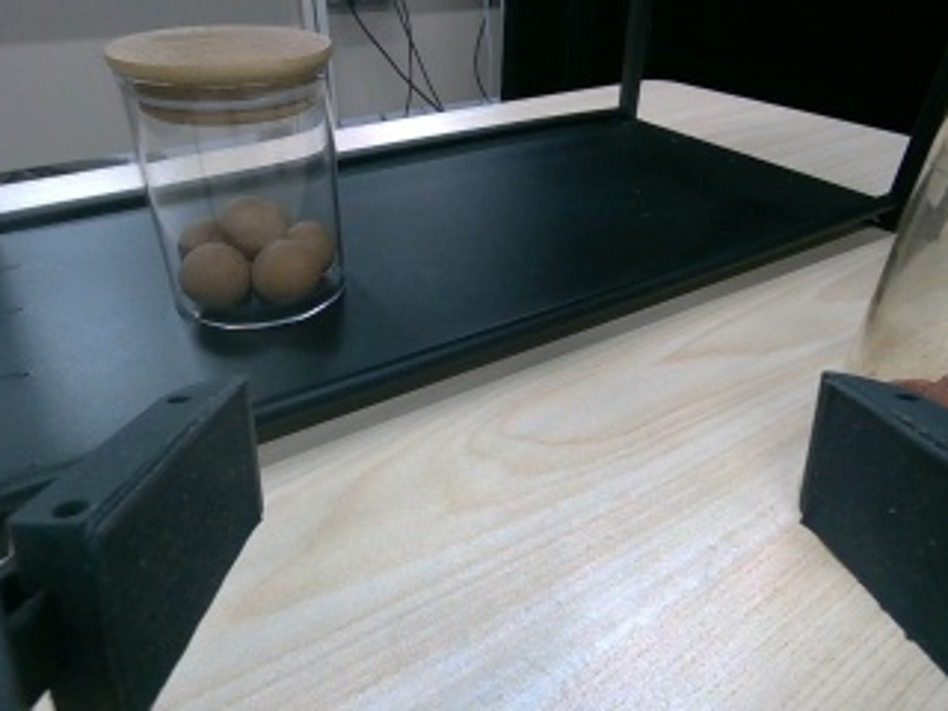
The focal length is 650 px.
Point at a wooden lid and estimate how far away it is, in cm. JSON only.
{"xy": [229, 54], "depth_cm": 18.7}
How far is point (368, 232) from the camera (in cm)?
29.2
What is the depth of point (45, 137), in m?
1.358
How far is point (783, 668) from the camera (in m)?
0.134
